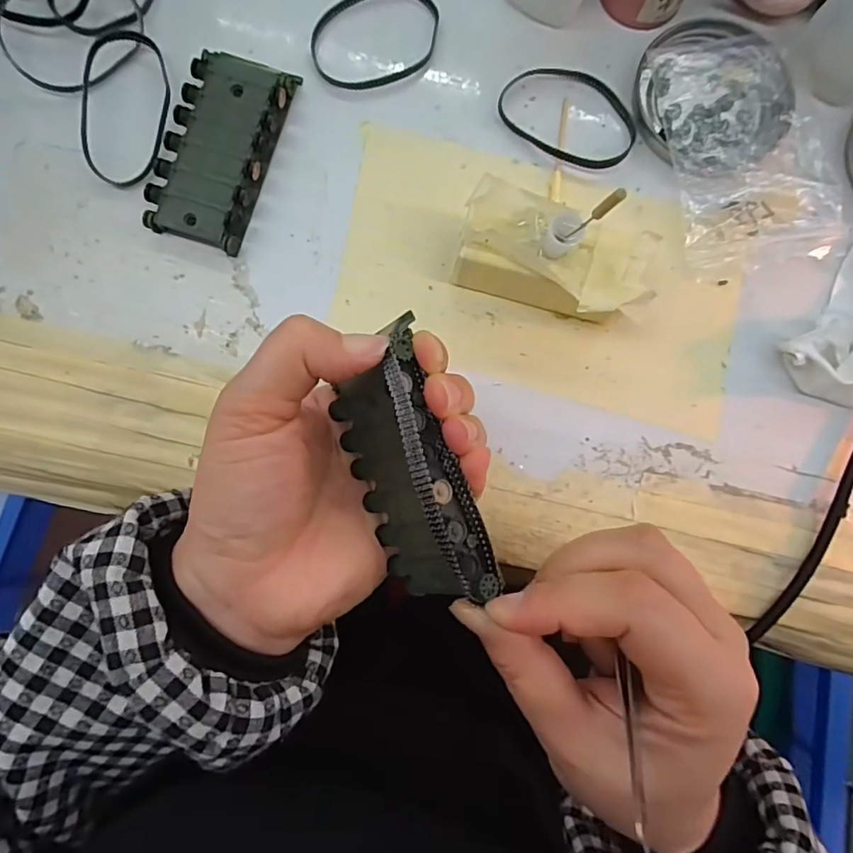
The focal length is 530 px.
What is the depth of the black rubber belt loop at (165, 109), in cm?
24.8
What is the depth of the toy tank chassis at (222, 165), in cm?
24.8
